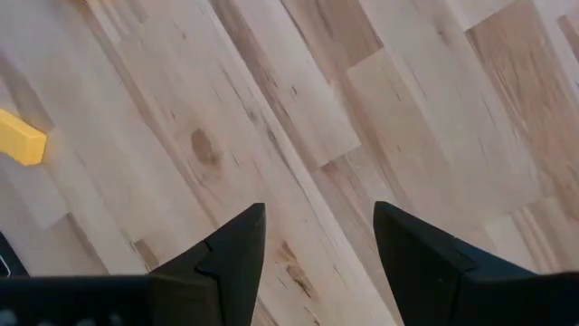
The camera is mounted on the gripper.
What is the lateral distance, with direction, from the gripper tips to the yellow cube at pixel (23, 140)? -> Roughly 249 millimeters to the left for the yellow cube at pixel (23, 140).
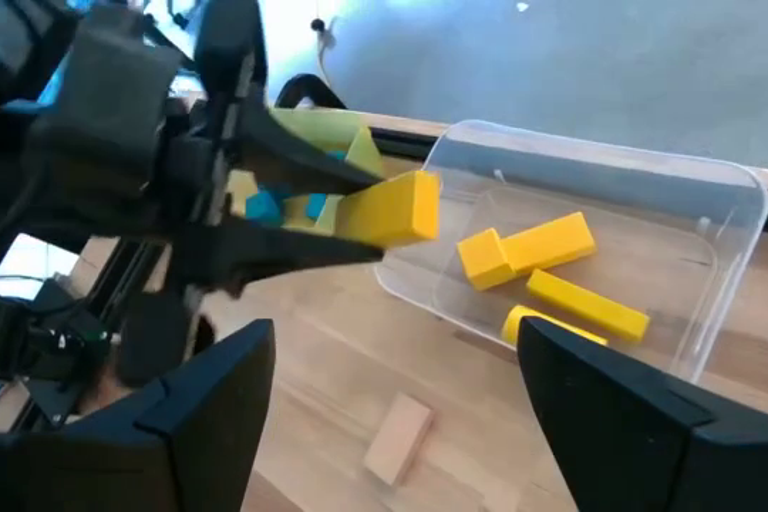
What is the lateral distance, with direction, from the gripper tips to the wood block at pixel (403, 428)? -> Roughly 24 millimeters to the right for the wood block at pixel (403, 428).
